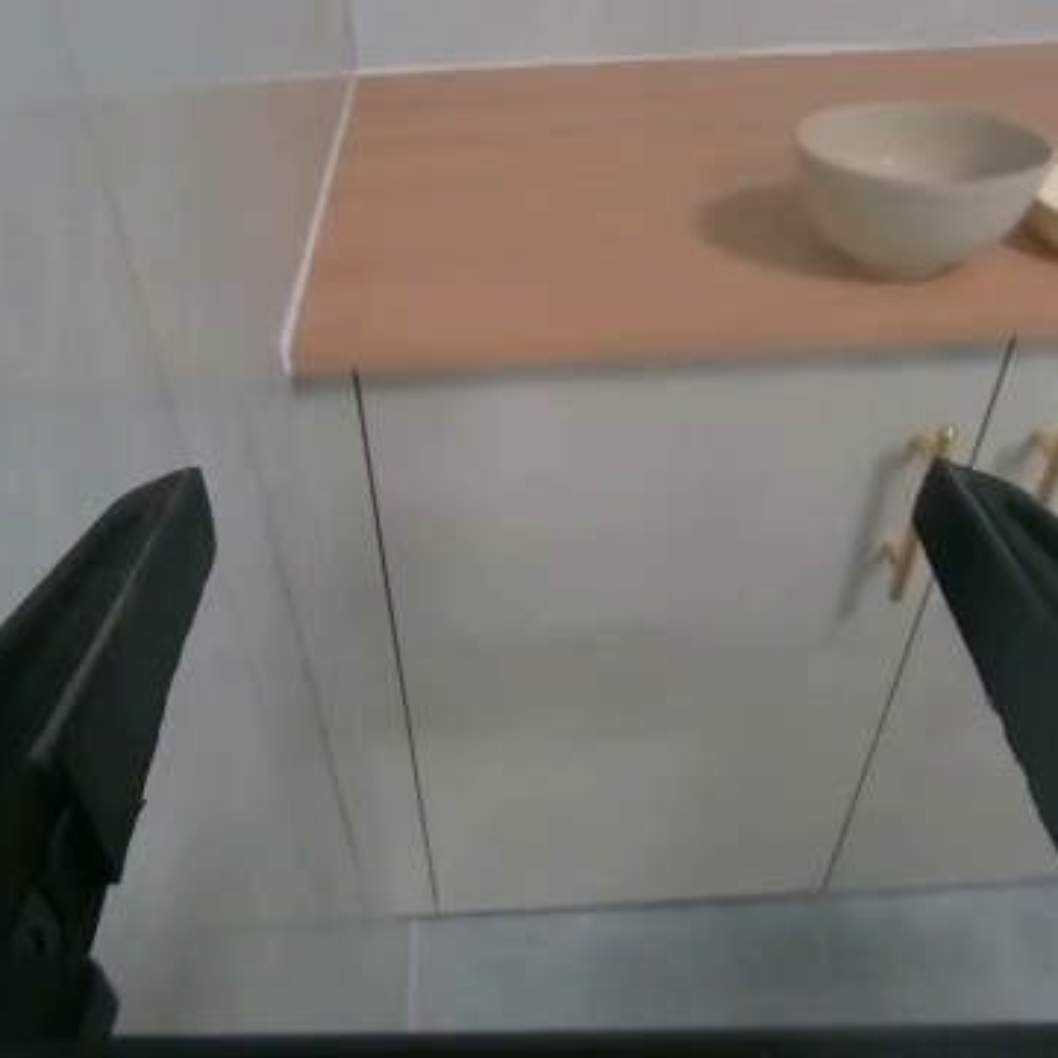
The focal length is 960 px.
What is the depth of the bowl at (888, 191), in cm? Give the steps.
True span ~ 12.6 cm
Endpoints: (800, 191), (1035, 191)
Apparent span = 1035 - 800 = 235 px
Depth = focal length * true span / apparent span = 960 * 12.6 / 235 = 51.5 cm
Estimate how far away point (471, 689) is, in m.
0.740
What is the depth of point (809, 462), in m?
0.603
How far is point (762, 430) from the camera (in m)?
0.583
